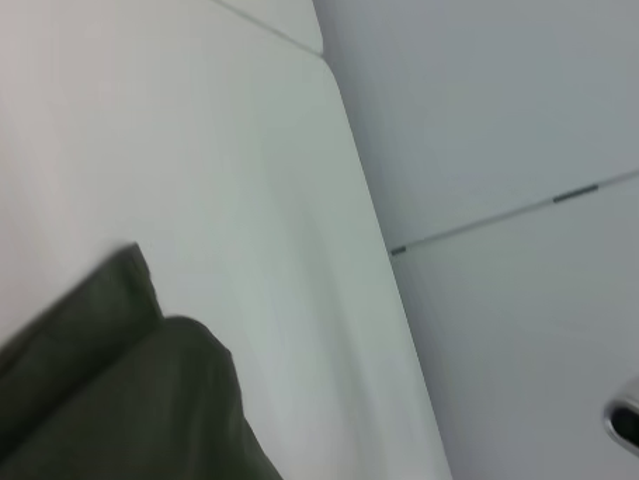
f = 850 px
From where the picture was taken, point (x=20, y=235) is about 37.0 cm away.
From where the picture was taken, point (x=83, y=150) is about 42.9 cm away.
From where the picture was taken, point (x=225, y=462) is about 43.9 cm away.
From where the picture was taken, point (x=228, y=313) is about 51.0 cm away.
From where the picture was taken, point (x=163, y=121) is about 51.0 cm away.
